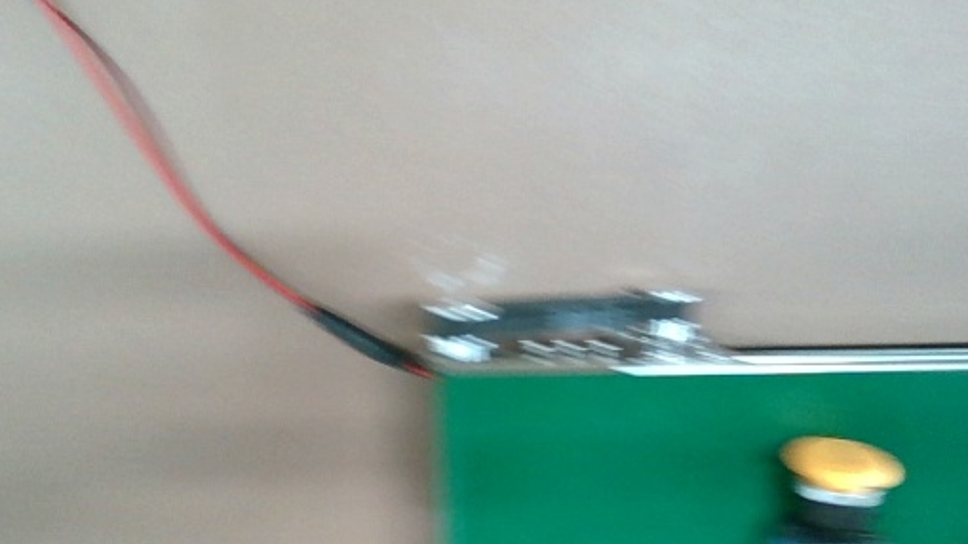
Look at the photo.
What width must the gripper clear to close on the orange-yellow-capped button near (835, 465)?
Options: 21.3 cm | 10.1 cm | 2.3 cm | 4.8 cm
2.3 cm
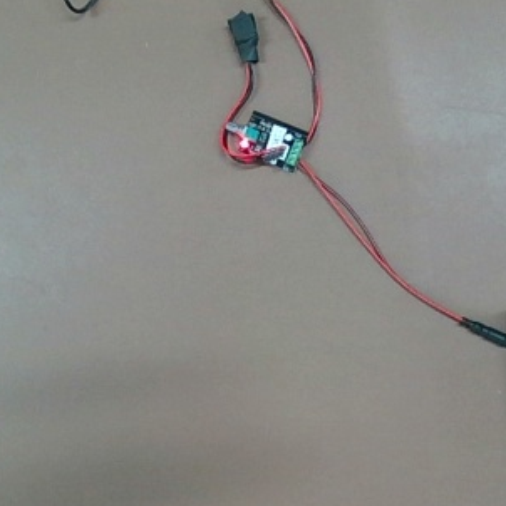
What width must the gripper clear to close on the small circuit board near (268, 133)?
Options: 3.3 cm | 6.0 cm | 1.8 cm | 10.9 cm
3.3 cm
